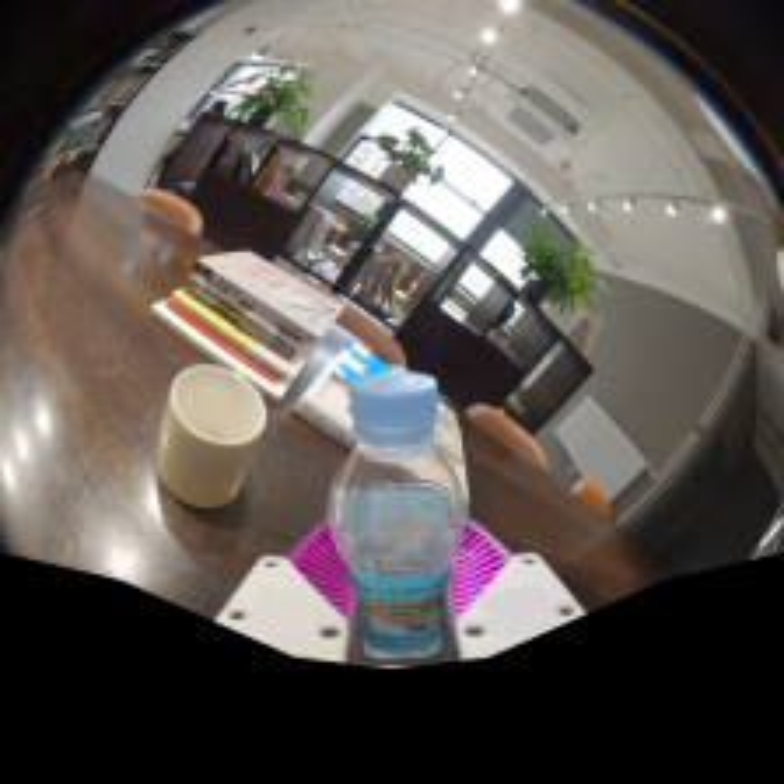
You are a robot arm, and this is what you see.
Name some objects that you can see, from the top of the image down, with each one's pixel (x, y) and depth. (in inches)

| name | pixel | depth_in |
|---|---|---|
| green potted plant | [407, 155] | 52.7 |
| orange chair | [169, 204] | 23.5 |
| green potted plant | [558, 274] | 58.0 |
| book | [250, 281] | 16.3 |
| orange chair | [351, 316] | 30.3 |
| book | [176, 320] | 13.1 |
| book | [323, 404] | 15.4 |
| orange chair | [491, 418] | 34.9 |
| cream ceramic mug | [211, 425] | 9.4 |
| white radiator | [596, 446] | 116.2 |
| orange chair | [582, 488] | 40.7 |

